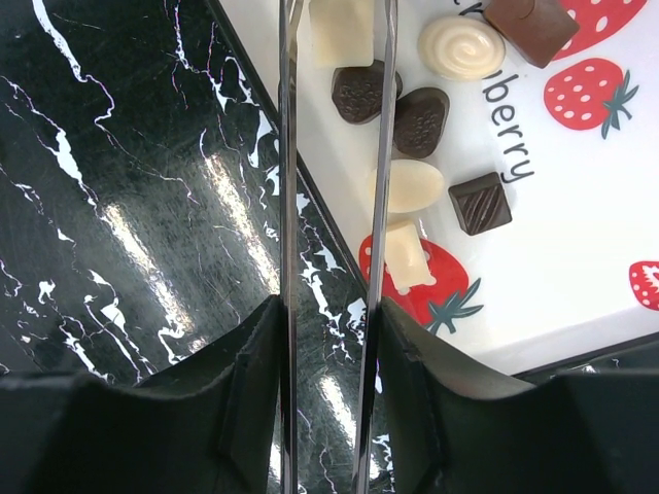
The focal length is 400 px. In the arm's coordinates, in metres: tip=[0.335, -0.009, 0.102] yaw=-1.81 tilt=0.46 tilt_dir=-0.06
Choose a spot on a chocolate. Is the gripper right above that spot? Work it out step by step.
Chocolate: at (479, 201)
Going straight down, the gripper lands at: (343, 230)
Gap right in the image: about 0.070 m
Gap up in the image: about 0.018 m
Image right, in the arm's axes = (cos(yaw), sin(yaw)) = (cos(-1.81), sin(-1.81)) = (-0.237, -0.972)
Image up, in the arm's axes = (-sin(yaw), cos(yaw)) = (0.972, -0.237)
Move = gap right * image right + gap up * image up = 0.070 * (-0.237, -0.972) + 0.018 * (0.972, -0.237) = (0.001, -0.072) m
Goal = tip + move = (0.335, -0.009) + (0.001, -0.072) = (0.336, -0.081) m
Length of the move = sqrt(0.001^2 + (-0.072)^2) = 0.072 m
Lined up (within 0.02 m)? 0.072 >= 0.02, so no
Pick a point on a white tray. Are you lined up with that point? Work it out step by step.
White tray: at (554, 292)
Going straight down, the gripper lands at: (343, 230)
Gap right in the image: about 0.125 m
Gap up in the image: about -0.041 m
Image right, in the arm's axes = (cos(yaw), sin(yaw)) = (cos(-1.81), sin(-1.81)) = (-0.237, -0.972)
Image up, in the arm's axes = (-sin(yaw), cos(yaw)) = (0.972, -0.237)
Move = gap right * image right + gap up * image up = 0.125 * (-0.237, -0.972) + (-0.041) * (0.972, -0.237) = (-0.069, -0.112) m
Goal = tip + move = (0.335, -0.009) + (-0.069, -0.112) = (0.266, -0.121) m
Length of the move = sqrt((-0.069)^2 + (-0.112)^2) = 0.132 m
Lined up (within 0.02 m)? 0.132 >= 0.02, so no
